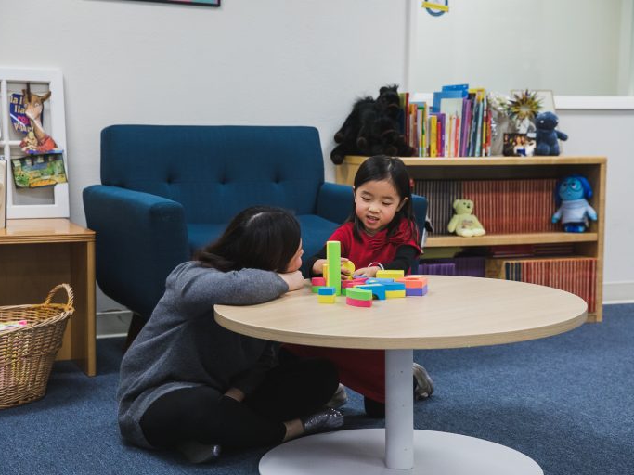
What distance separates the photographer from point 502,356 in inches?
116

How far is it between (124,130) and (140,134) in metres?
0.06

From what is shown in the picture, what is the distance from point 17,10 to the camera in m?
3.07

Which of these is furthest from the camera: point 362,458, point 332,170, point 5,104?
point 332,170

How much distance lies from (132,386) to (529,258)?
217 cm

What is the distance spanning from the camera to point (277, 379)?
202cm

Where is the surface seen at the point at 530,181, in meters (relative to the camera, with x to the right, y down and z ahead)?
(0.94, -0.25, 3.67)

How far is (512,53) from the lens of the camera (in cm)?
387

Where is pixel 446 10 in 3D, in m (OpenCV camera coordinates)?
(0.58, -1.01, 3.71)

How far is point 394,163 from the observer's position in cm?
223

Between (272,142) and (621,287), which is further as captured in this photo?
(621,287)

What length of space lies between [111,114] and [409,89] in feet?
4.26

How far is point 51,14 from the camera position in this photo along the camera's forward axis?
3.11 meters

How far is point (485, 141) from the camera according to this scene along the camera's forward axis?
138 inches

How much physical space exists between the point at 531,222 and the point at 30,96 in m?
2.15

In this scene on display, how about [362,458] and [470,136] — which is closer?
[362,458]

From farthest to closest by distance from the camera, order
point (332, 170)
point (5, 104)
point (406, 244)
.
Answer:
point (332, 170) > point (5, 104) > point (406, 244)

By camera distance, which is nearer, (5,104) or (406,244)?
(406,244)

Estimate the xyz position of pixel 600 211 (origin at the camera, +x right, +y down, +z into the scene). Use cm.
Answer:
(122, -11, 360)

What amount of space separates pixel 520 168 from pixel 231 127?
141 centimetres

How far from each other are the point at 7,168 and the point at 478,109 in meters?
1.87

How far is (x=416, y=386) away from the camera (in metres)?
2.41

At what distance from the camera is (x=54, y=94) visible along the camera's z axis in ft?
10.2
